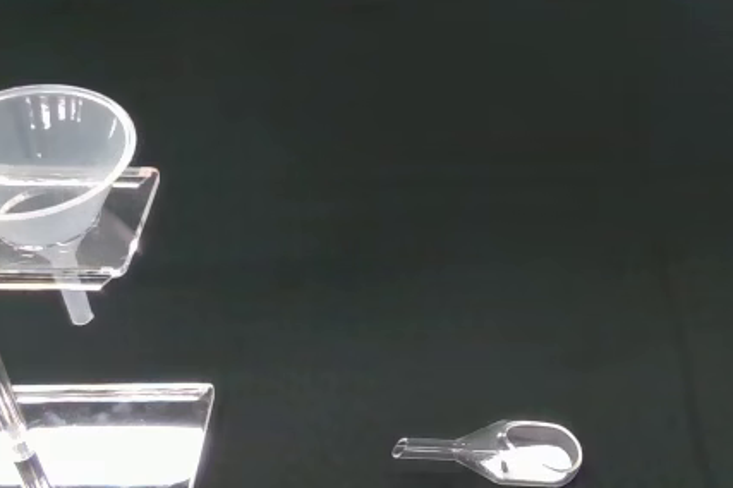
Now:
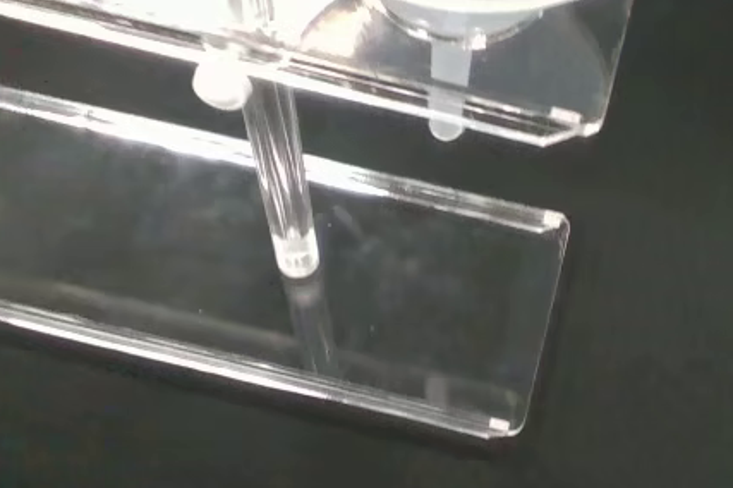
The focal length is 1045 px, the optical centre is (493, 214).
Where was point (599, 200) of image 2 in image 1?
[236, 370]
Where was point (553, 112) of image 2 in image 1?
[102, 271]
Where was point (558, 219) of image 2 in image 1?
[207, 387]
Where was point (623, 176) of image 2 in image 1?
[252, 352]
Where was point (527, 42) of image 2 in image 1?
[88, 242]
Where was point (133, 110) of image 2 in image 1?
out of view
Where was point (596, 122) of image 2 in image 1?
[125, 271]
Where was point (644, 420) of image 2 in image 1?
out of view
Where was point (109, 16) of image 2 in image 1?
out of view
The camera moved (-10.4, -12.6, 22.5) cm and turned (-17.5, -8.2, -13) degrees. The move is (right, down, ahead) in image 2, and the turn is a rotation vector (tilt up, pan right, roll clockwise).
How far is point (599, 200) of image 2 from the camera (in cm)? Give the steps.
Match in image 1: (236, 370)
Lens distortion: small
Without the rotation = (236, 370) rotated by (17.5, 8.2, 13) degrees = (397, 6)
Parallax in x = 397 - 599 = -202 px
Pixels from centre = 397 - 493 = -96 px
Depth = (focal length * move right - pixels from centre * move ahead) / parallax = (1045 * (-10.4) - (-96) * 22.5) / (-202) = (-10868 - (-2160)) / (-202) = -8708 / (-202) = 43.1 cm
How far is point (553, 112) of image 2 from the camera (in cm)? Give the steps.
Match in image 1: (102, 271)
Lens distortion: small
Without the rotation = (102, 271) rotated by (17.5, 8.2, 13) degrees = (286, -121)
Parallax in x = 286 - 553 = -267 px
Pixels from centre = 286 - 493 = -207 px
Depth = (focal length * move right - pixels from centre * move ahead) / parallax = (1045 * (-10.4) - (-207) * 22.5) / (-267) = (-10868 - (-4657.5)) / (-267) = -6210.5 / (-267) = 23.3 cm
